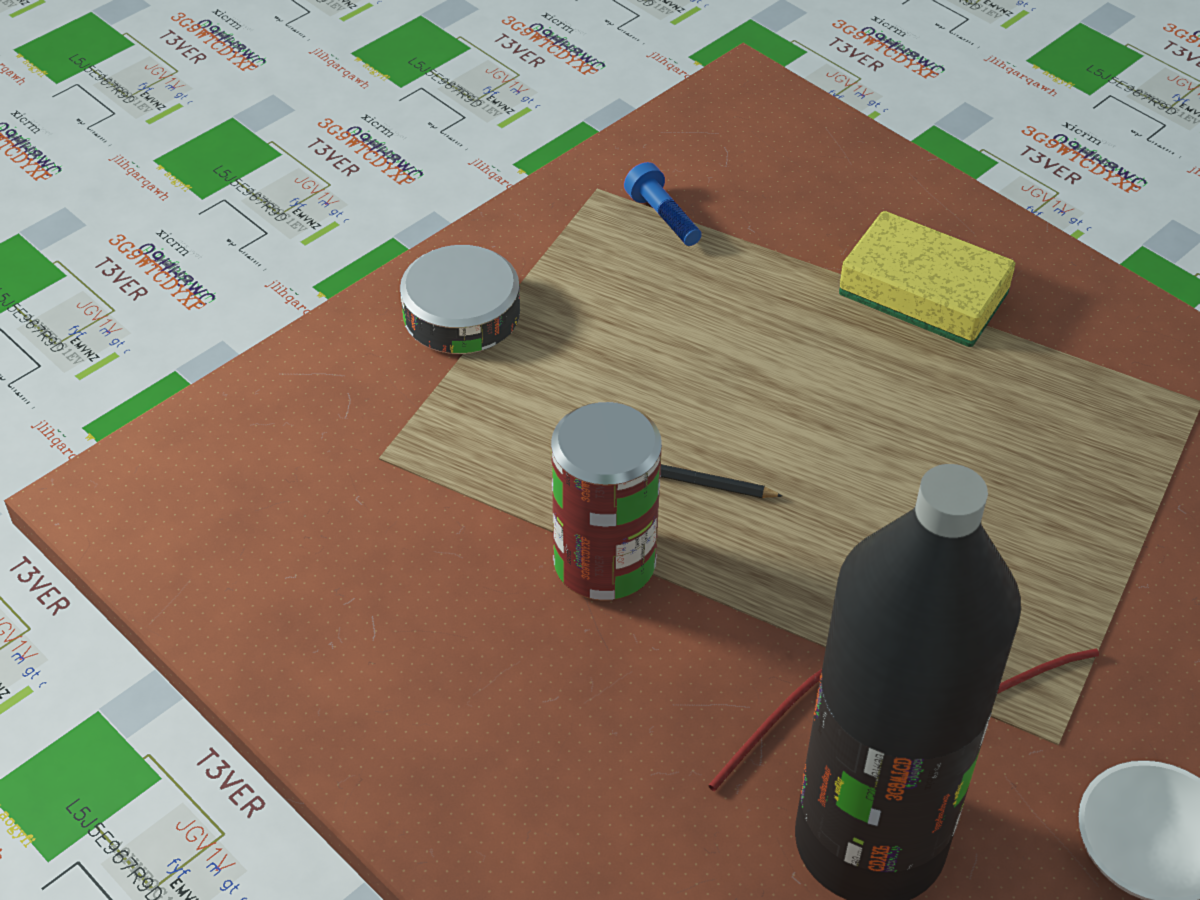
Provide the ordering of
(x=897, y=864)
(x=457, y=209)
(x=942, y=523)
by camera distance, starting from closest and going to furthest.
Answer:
(x=942, y=523) < (x=897, y=864) < (x=457, y=209)

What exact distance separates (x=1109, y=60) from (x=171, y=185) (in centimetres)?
152.7

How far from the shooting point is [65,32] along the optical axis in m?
3.01

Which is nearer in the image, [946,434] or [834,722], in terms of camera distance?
[834,722]

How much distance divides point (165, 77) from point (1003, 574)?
2.37 metres

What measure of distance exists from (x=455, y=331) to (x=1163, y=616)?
51.2cm

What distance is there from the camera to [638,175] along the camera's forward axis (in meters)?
1.38

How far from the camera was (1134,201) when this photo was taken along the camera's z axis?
2.75 metres

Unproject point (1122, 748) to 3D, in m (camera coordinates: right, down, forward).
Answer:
(0.313, 0.179, 1.085)

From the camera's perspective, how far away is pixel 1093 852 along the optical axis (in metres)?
1.01

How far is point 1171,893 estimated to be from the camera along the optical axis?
3.325 ft

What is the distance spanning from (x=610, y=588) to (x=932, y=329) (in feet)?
1.11

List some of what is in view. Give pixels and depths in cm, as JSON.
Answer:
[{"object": "bottle", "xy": [906, 693], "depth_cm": 85.9}, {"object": "sponge", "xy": [926, 278], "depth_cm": 130.5}]

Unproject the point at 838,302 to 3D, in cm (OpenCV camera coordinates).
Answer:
(17.6, -10.9, 133.4)

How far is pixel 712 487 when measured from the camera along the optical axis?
1213 mm

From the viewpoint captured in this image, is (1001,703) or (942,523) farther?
(1001,703)

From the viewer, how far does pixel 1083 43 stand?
301.3 cm

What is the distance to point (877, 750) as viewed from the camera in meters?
0.90
